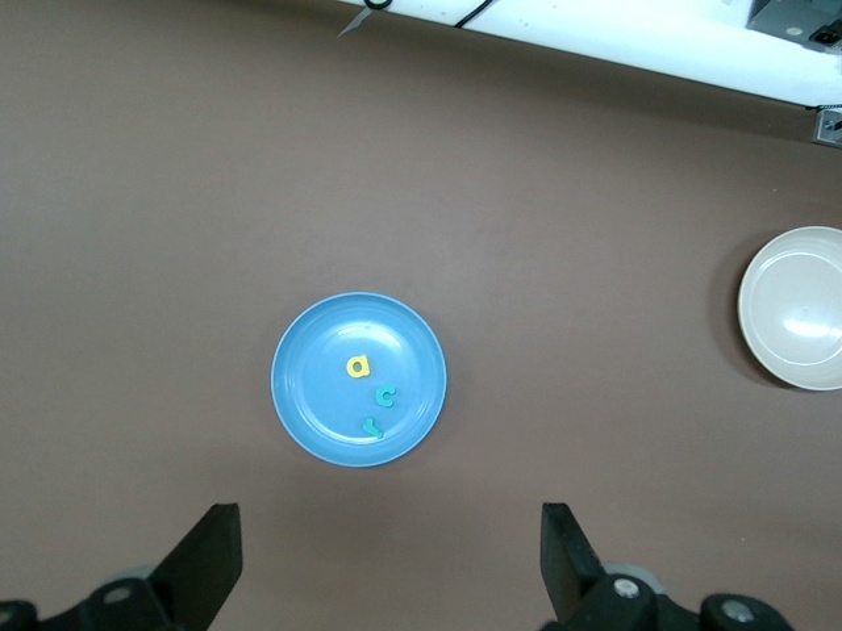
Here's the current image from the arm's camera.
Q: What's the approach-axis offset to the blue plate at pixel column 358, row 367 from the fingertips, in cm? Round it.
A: 43
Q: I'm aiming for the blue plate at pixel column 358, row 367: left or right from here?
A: left
